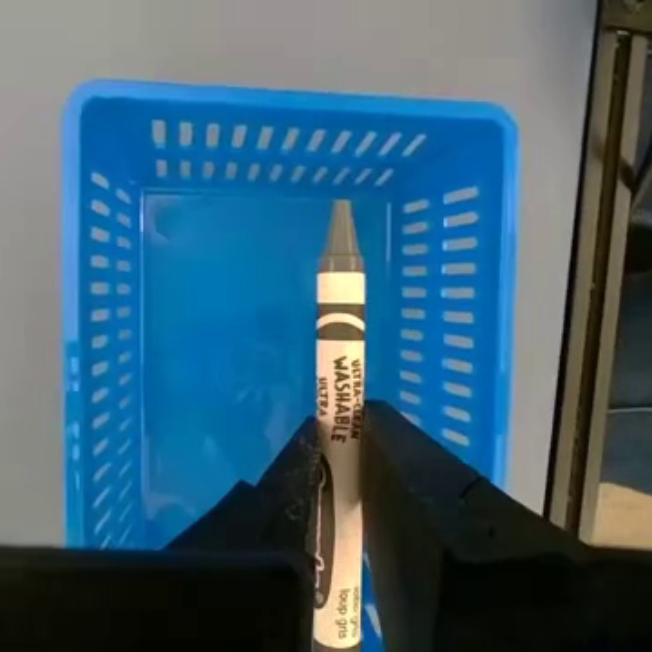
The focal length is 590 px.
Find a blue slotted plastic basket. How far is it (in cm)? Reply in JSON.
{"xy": [209, 169], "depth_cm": 17.7}
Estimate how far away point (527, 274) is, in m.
0.217
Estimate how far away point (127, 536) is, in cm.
17.8
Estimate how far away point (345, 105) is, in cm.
14.3
